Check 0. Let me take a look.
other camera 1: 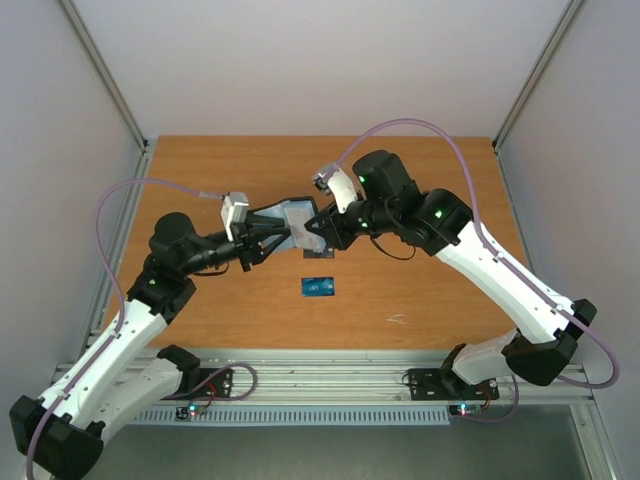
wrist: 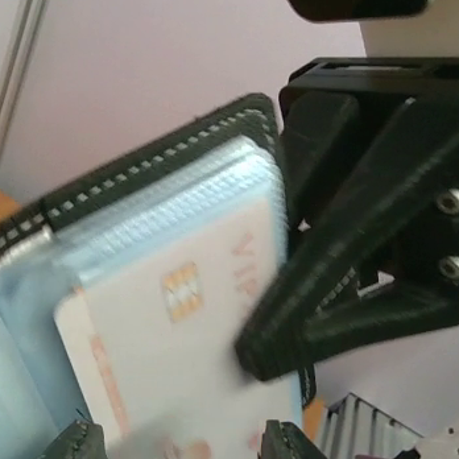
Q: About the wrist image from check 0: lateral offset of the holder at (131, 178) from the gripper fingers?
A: Left: 1.0 centimeters.
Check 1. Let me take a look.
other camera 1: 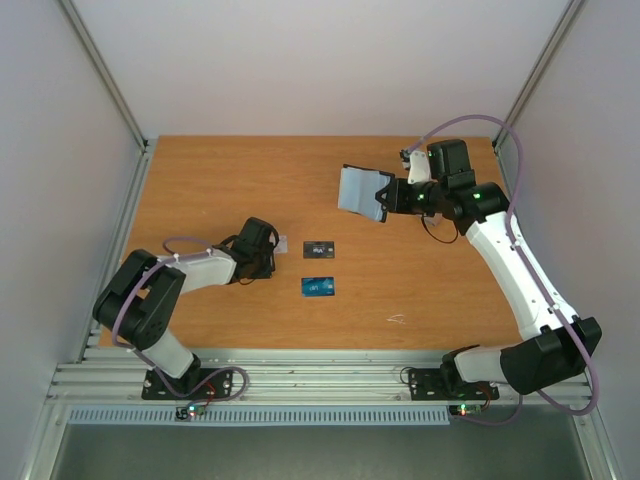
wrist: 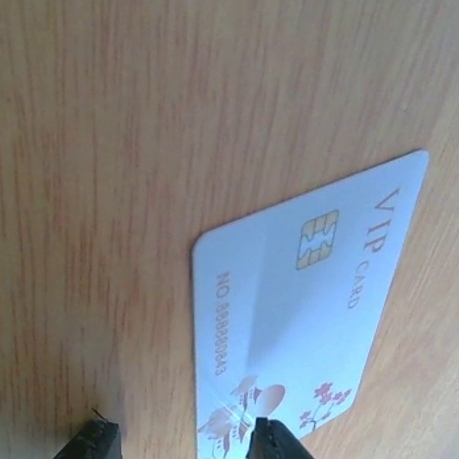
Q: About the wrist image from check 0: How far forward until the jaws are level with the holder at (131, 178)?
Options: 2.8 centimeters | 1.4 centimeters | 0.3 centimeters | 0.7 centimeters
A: 2.8 centimeters
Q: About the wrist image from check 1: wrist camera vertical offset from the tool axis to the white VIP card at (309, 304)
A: Up: 1.7 centimeters.
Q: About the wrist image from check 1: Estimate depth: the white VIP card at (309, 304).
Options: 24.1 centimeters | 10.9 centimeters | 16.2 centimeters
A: 10.9 centimeters
